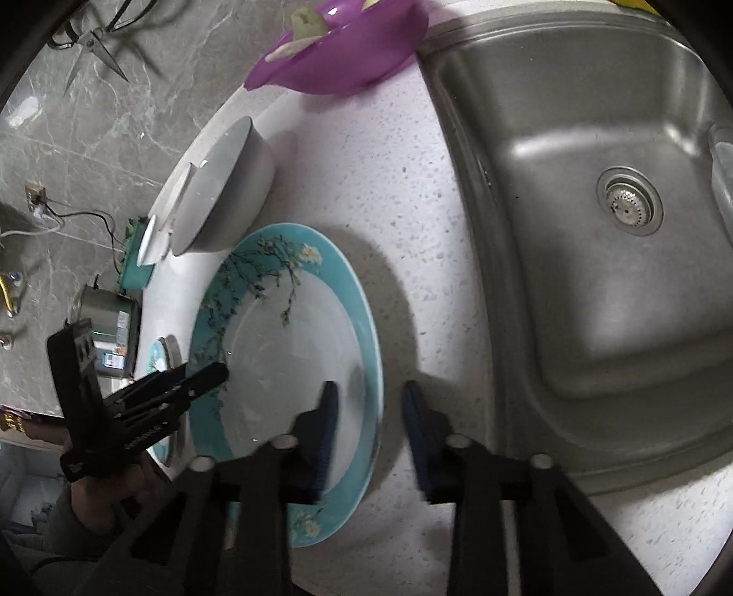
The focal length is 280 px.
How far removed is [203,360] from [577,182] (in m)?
0.481

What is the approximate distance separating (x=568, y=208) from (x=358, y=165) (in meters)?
0.283

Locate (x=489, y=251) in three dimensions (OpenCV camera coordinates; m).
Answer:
(0.066, -0.037, 0.135)

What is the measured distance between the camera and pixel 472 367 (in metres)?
0.116

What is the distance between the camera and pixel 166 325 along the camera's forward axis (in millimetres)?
406

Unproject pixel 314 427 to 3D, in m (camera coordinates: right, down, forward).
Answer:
(-0.017, 0.036, 0.088)

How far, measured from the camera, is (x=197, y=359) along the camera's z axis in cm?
21.3

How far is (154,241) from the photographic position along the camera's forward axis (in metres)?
0.427

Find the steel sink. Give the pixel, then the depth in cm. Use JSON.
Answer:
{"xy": [596, 275], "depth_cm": 24.7}

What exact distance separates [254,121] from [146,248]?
319 millimetres

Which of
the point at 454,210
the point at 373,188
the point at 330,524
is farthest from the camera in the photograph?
the point at 373,188

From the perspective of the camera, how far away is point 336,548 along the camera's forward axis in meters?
0.136

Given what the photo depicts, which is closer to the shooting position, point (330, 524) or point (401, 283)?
point (330, 524)

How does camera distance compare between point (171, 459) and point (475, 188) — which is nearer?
point (475, 188)

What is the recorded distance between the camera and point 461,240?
0.421ft

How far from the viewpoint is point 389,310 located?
14.6 centimetres

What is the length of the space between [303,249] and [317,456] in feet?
0.401

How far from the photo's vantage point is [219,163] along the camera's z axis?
0.840 feet
